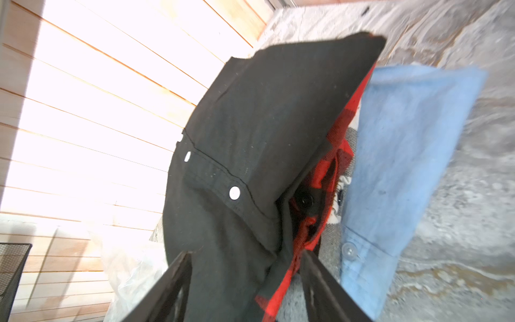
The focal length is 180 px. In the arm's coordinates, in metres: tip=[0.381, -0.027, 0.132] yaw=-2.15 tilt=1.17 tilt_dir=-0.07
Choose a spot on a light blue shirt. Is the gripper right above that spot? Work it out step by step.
Light blue shirt: at (417, 102)
Where the gripper would land: (339, 261)
Gap right in the image ≈ 0.088 m
Gap up in the image ≈ 0.115 m
Image right, in the arm's axes = (cos(yaw), sin(yaw)) = (cos(-2.15), sin(-2.15)) = (-0.547, -0.837)
Image up, in the arm's axes = (-sin(yaw), cos(yaw)) = (0.837, -0.547)
Move = gap right × image right + gap up × image up = 0.088 × (-0.547, -0.837) + 0.115 × (0.837, -0.547) = (0.048, -0.137) m
Goal = tip + move = (0.381, -0.027) + (0.048, -0.137) = (0.429, -0.164) m
Length of the move = √(0.048² + (-0.137)²) = 0.145 m
Lined up (within 0.02 m)? 0.145 ≥ 0.02, so no
